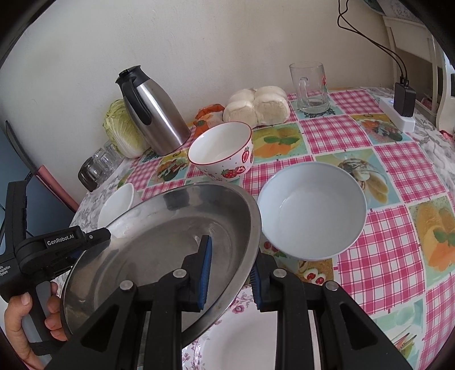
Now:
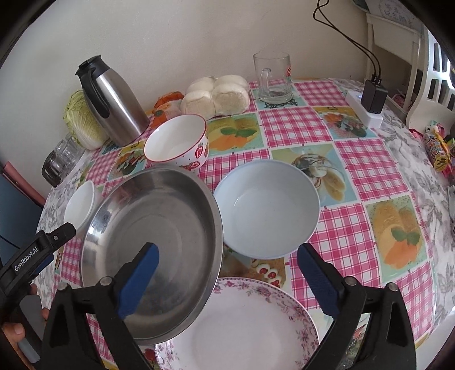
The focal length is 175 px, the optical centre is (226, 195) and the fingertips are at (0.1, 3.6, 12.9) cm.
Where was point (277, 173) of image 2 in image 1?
[323, 175]
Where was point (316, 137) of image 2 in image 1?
[357, 143]
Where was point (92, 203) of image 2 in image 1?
[130, 204]
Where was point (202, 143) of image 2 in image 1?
[249, 147]
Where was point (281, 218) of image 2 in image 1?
[330, 220]
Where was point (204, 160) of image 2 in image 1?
[250, 166]
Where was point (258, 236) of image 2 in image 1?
[307, 238]
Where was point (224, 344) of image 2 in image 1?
[260, 358]
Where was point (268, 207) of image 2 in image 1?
[316, 209]
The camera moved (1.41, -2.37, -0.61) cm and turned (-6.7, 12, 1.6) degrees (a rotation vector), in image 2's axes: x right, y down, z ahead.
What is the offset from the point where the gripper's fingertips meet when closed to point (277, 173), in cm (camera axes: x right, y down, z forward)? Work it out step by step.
Same point in image 1: (323, 175)
Lens distortion: too large to triangulate
Estimated depth ≈ 20.1 cm
Right of the camera ≈ 6.1 cm
Down from the camera ≈ -2.6 cm
From the fingertips = (right, down, depth) - fingertips = (6.1, -2.6, 20.1) - (0.1, 3.6, 12.9) = (6.0, -6.2, 7.2) cm
Is that point where the fingertips would close? no
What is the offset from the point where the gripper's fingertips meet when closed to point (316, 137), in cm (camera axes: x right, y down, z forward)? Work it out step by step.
Same point in image 1: (357, 143)
Lens distortion: too large to triangulate
Estimated depth ≈ 27.1 cm
Right of the camera ≈ 16.1 cm
Down from the camera ≈ -10.4 cm
From the fingertips = (right, down, depth) - fingertips = (16.1, -10.4, 27.1) - (0.1, 3.6, 12.9) = (16.0, -14.0, 14.2) cm
Is that point where the fingertips would close? no
